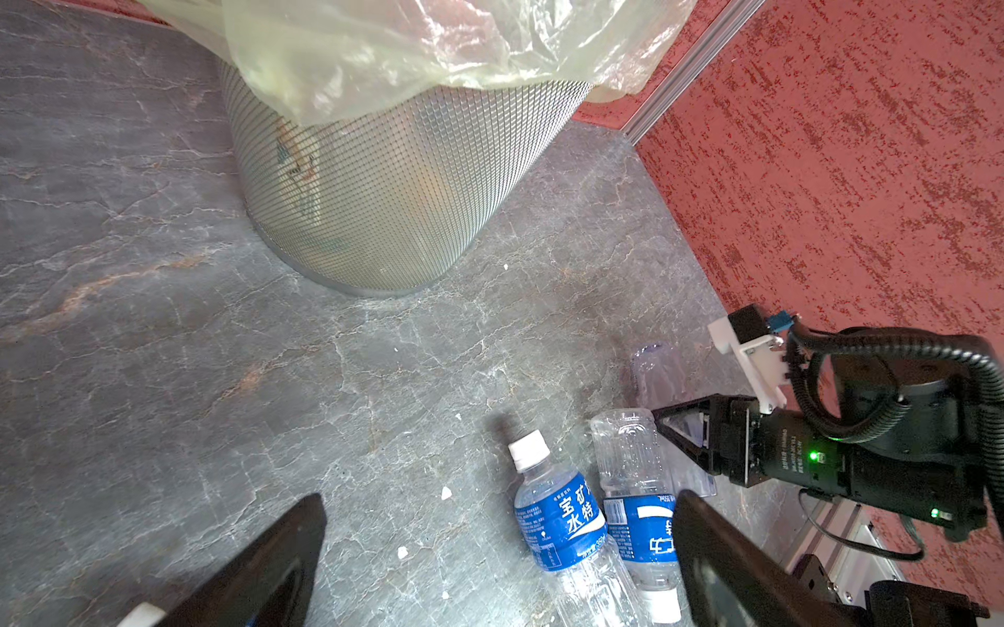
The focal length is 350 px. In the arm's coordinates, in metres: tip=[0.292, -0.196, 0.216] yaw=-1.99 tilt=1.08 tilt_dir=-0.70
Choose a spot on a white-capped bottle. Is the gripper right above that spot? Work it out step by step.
White-capped bottle: pixel (559, 514)
Spot straight below the gripper: (361, 533)
Error right in the picture ≈ 0.132 m
Error up in the picture ≈ 0.009 m
Picture right, in the arm's axes = (cos(yaw), sin(yaw)) = (cos(-1.99), sin(-1.99)) = (-0.407, -0.913)
Picture up, in the arm's axes = (-sin(yaw), cos(yaw)) = (0.913, -0.407)
Move = error right × picture right + error up × picture up = 0.132 × (-0.407, -0.913) + 0.009 × (0.913, -0.407) = (-0.046, -0.124) m
New position = tip + move = (0.292, -0.196) + (-0.046, -0.124) = (0.246, -0.320) m
Distance to move = √((-0.046)² + (-0.124)²) = 0.132 m
Lined up (within 0.02 m)? 0.132 ≥ 0.02, so no
